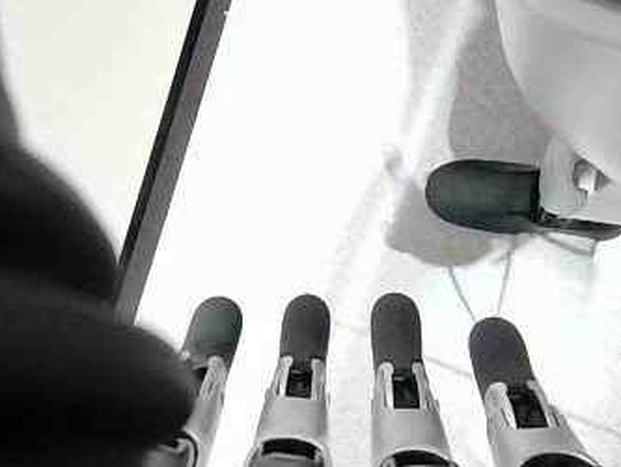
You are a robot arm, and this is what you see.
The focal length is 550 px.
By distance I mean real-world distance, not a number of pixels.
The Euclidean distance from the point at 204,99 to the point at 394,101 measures 20.4 centimeters.
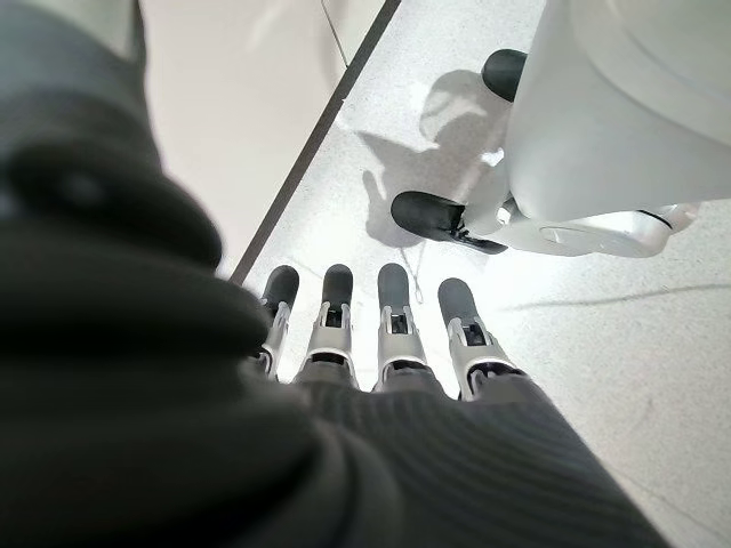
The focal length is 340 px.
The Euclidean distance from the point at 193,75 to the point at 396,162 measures 31.8 centimeters.
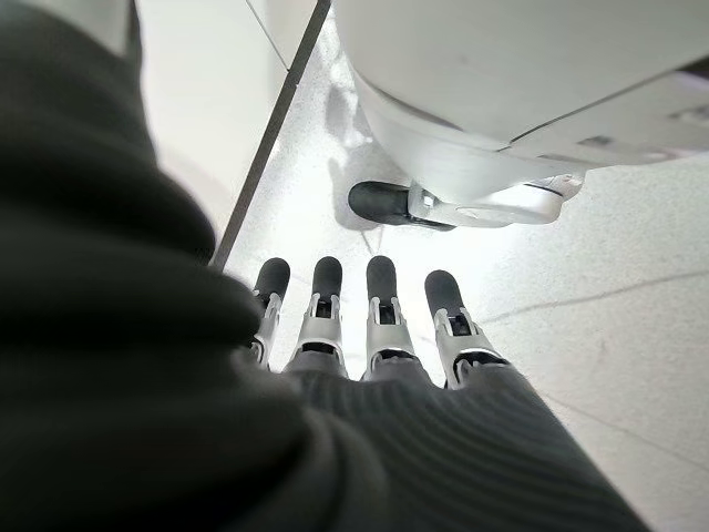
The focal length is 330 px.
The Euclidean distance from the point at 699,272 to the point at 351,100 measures 54.6 centimeters.
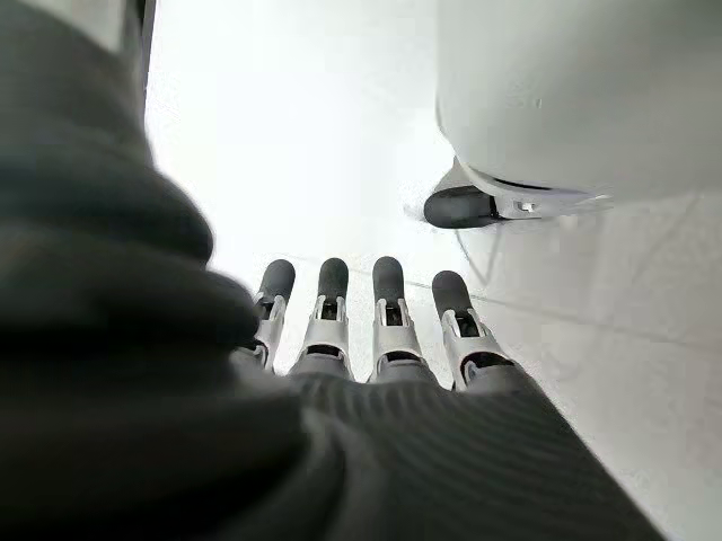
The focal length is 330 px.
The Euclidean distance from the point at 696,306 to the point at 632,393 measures 14.0 centimeters.
